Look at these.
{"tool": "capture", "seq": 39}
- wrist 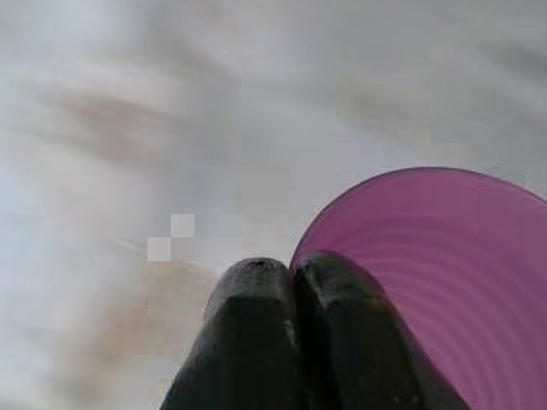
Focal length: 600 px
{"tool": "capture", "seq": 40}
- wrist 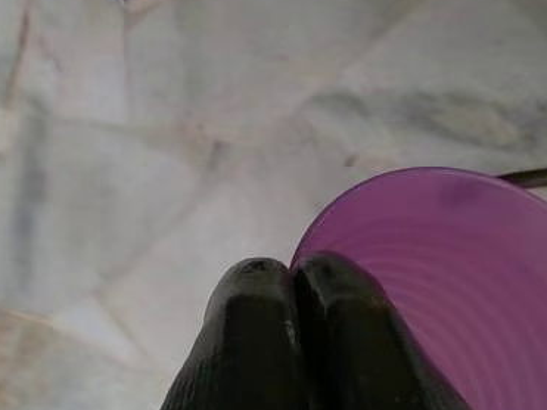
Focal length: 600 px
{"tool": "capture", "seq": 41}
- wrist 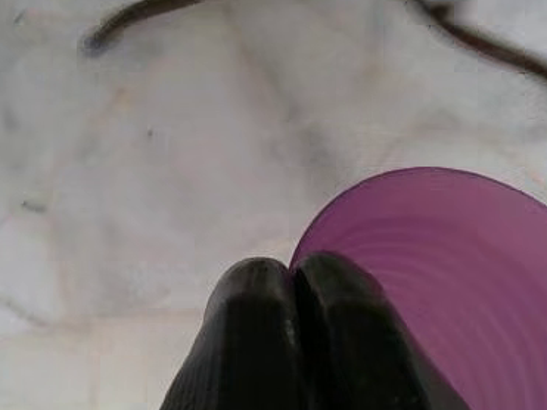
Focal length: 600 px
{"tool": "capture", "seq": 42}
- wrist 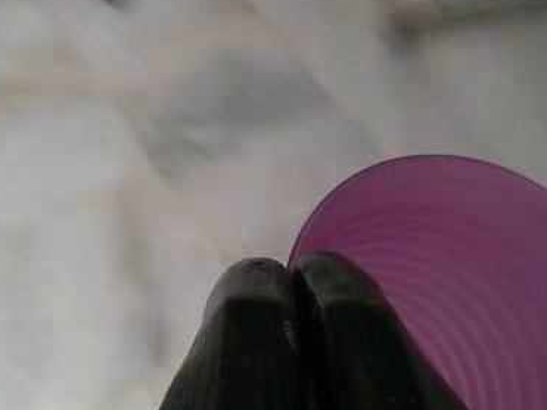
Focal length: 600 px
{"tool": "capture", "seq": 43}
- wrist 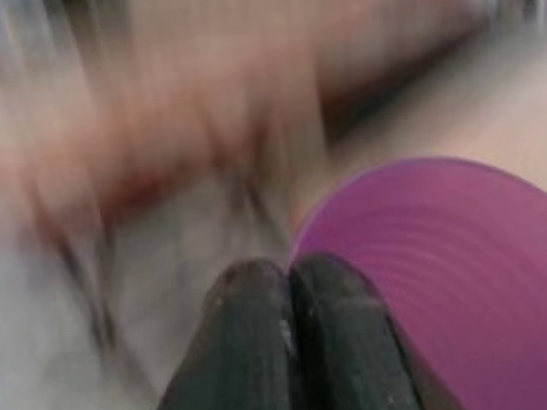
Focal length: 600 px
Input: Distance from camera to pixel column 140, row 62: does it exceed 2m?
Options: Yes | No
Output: No
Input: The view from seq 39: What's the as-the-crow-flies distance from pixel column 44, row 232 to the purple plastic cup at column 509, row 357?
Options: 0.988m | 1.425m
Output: 0.988m
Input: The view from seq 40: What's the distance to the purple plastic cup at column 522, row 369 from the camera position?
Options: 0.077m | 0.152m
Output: 0.152m
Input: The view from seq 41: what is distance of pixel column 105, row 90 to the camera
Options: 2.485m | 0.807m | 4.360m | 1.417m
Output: 0.807m
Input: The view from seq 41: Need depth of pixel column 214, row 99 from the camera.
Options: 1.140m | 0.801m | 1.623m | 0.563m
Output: 0.801m
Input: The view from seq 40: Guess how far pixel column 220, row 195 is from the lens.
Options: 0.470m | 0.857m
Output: 0.857m
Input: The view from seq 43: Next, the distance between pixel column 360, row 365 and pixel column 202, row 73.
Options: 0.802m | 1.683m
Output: 0.802m
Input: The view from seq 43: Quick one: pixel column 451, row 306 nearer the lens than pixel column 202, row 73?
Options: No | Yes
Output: Yes
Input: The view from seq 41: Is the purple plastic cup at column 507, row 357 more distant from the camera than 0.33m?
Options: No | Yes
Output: No
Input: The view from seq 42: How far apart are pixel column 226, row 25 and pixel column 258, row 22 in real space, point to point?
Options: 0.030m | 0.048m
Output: 0.048m
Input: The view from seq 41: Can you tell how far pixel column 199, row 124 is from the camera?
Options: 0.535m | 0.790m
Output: 0.790m
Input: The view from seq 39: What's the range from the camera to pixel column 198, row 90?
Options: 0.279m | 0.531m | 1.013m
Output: 1.013m
